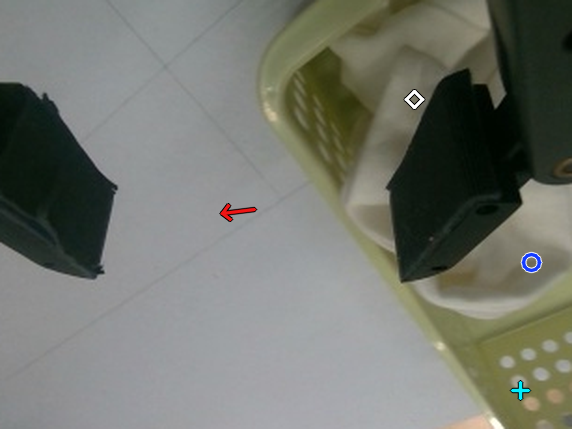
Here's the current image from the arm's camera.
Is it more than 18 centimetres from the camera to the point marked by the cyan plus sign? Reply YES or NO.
YES.
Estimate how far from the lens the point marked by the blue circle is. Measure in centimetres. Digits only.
11.8
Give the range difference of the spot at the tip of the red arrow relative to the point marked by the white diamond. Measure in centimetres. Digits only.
11.2
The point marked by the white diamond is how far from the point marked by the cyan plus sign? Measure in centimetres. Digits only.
24.4
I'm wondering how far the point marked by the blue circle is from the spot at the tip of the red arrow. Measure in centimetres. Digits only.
15.8
